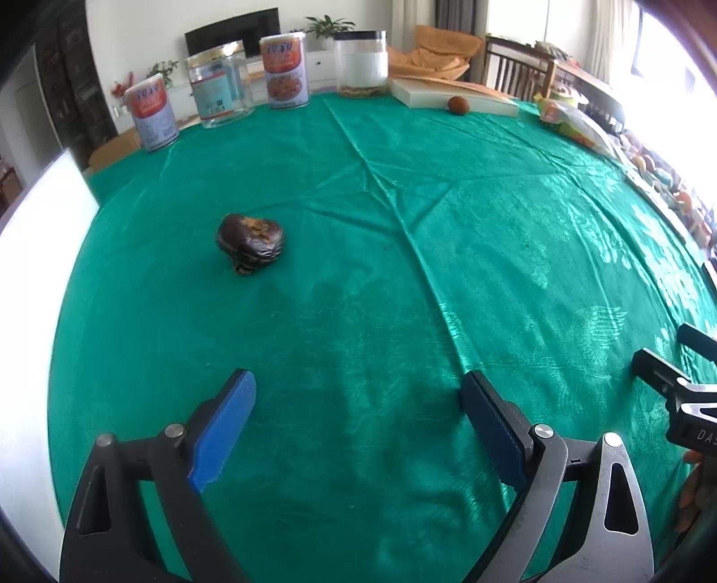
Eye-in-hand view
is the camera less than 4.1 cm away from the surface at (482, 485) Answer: No.
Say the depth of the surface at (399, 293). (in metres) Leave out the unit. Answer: 0.142
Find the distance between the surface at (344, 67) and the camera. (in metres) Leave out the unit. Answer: 0.309
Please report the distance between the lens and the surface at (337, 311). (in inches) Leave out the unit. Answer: 5.4
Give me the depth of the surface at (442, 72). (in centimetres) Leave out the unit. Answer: 119.5
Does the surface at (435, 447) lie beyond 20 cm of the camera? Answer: No.
